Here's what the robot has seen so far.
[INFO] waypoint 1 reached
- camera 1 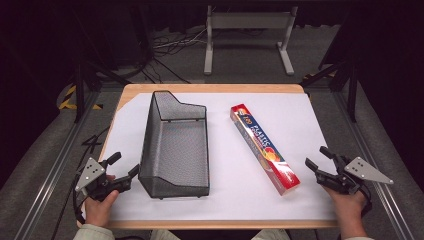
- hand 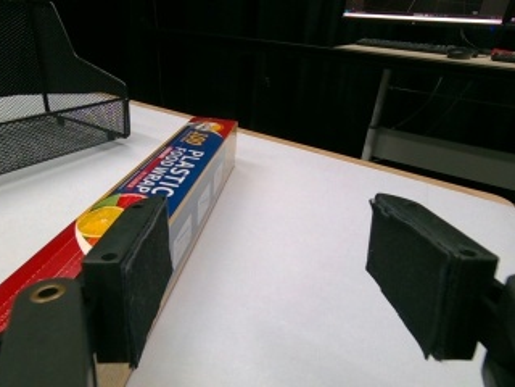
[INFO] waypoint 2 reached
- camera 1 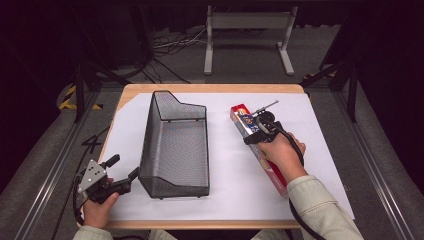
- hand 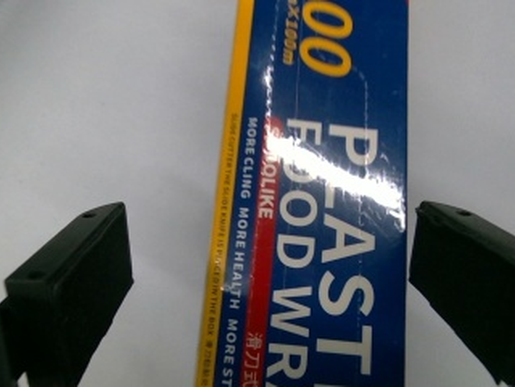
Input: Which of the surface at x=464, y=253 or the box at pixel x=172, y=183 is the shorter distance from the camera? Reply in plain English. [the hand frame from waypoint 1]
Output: That's the surface at x=464, y=253.
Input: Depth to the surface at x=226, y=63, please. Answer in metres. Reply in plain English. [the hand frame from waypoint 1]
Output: Looks like 1.685 m.
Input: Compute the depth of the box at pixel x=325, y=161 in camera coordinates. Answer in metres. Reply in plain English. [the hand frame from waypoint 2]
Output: It's 0.095 m away.
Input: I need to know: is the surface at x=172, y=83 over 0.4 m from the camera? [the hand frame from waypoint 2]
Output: no
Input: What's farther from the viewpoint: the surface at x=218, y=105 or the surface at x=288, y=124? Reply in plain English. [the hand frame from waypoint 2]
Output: Probably the surface at x=218, y=105.
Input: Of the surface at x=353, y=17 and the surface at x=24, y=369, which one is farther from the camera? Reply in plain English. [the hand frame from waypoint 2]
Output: The surface at x=353, y=17 is the farther one.
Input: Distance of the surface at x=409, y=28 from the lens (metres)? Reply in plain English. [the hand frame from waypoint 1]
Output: The depth is 1.613 m.
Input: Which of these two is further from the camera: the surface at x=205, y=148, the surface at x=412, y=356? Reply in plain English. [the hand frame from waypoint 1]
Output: That would be the surface at x=205, y=148.
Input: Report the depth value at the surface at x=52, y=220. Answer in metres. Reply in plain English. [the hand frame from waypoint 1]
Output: I'd estimate 0.280 m.
